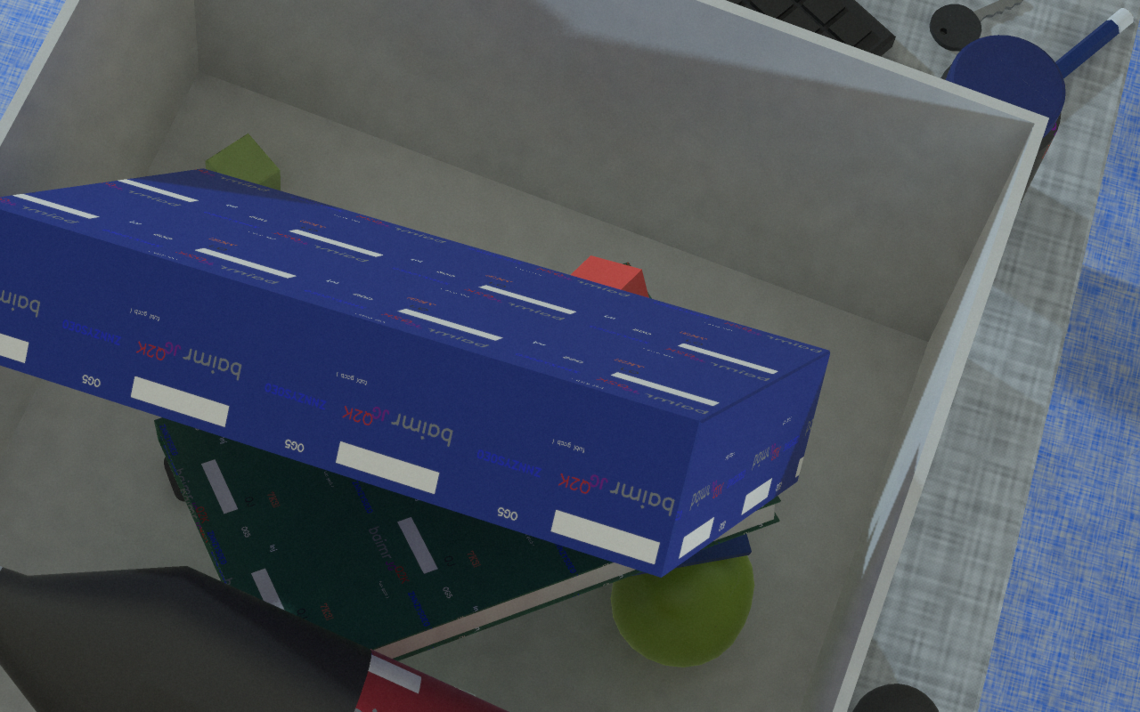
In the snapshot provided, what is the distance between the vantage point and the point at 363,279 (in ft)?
3.373

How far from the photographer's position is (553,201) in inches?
53.38

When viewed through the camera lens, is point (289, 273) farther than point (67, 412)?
No

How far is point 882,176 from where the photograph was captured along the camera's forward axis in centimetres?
122.6

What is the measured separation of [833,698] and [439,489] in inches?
7.72

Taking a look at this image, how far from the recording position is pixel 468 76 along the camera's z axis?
1280mm

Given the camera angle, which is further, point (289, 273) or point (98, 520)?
point (98, 520)

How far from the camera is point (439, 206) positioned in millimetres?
1350

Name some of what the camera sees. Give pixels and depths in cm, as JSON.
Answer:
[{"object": "box", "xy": [408, 360], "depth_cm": 95.7}]

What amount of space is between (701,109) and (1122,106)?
1.091m

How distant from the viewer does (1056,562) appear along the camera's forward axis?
81.33 inches

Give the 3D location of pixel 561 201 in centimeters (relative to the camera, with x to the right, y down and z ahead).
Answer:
(-0.4, -7.7, 135.3)

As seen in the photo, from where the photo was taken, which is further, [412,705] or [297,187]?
[297,187]

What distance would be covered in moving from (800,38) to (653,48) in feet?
0.254

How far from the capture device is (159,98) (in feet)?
4.317

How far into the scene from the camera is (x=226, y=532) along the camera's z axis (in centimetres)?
113.6

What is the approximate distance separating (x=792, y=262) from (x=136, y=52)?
1.081 ft

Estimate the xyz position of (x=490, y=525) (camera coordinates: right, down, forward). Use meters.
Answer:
(-0.033, 0.071, 1.135)
